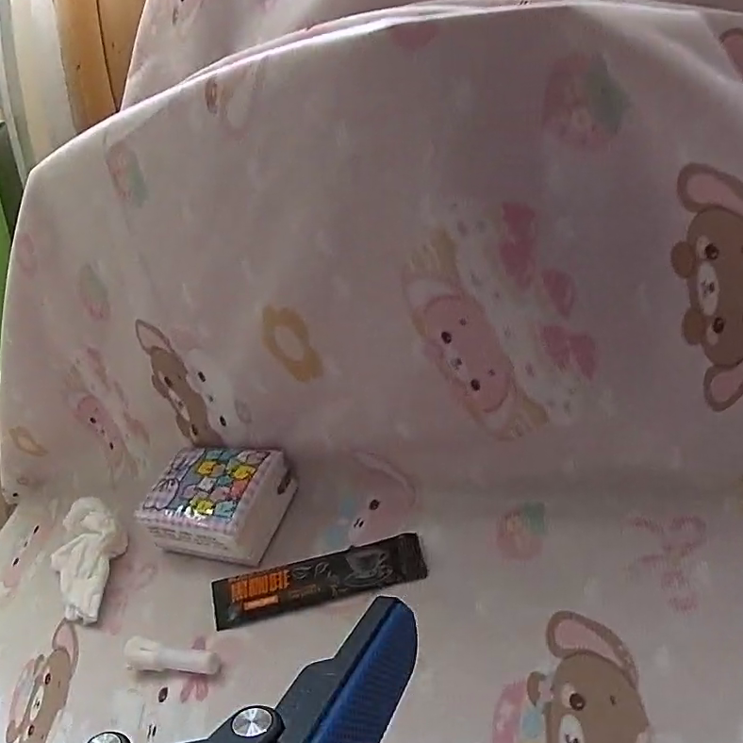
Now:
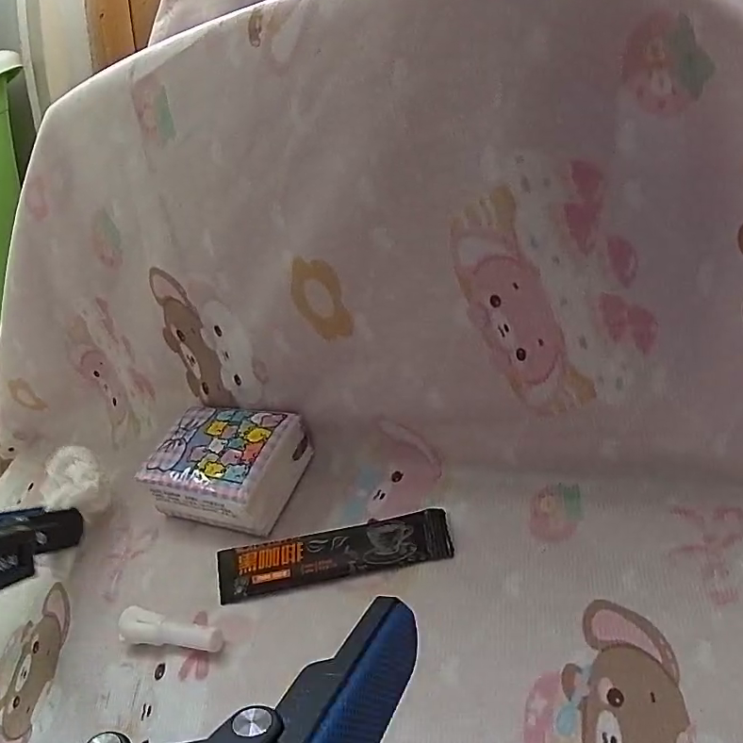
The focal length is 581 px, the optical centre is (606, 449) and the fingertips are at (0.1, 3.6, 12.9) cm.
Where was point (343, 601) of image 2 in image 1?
[328, 621]
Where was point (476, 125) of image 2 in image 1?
[413, 177]
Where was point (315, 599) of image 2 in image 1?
[302, 621]
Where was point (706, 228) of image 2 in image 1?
[638, 254]
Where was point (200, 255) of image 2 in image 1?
[180, 306]
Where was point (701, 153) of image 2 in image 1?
[626, 183]
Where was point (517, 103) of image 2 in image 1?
[448, 153]
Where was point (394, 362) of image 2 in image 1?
[362, 398]
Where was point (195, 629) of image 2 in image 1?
[194, 654]
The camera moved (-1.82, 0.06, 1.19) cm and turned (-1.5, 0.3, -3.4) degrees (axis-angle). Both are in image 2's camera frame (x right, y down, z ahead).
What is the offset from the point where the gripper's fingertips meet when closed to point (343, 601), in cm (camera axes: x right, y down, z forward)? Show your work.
In image 1: (328, 621)
Lens distortion: too large to triangulate
Depth ≈ 19.5 cm
Right of the camera ≈ -9.8 cm
Down from the camera ≈ 5.6 cm
Offset = (right, down, depth) − fingertips = (-9.8, 5.6, 19.5) − (0.1, 3.6, 12.9) = (-9.9, 2.0, 6.6) cm
Would the fingertips close on that exact spot? no
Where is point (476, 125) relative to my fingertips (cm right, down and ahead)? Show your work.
In image 1: (413, 177)
Lens distortion: too large to triangulate
Depth ≈ 14.8 cm
Right of the camera ≈ -3.8 cm
Down from the camera ≈ -9.5 cm
Offset = (right, down, depth) − fingertips = (-3.8, -9.5, 14.8) − (0.1, 3.6, 12.9) = (-3.9, -13.1, 1.9) cm
Would the fingertips close on that exact spot? no
